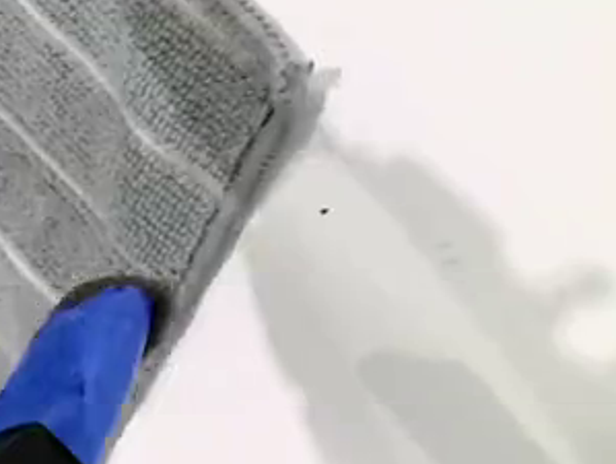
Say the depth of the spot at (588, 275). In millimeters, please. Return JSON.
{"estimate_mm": 154}

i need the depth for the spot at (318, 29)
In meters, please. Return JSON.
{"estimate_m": 0.157}

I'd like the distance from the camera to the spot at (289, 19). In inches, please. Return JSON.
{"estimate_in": 6.1}

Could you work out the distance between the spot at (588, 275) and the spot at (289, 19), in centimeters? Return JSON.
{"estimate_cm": 6.4}

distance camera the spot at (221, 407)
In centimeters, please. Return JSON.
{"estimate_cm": 19.1}

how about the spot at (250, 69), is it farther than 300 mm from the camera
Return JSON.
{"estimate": false}

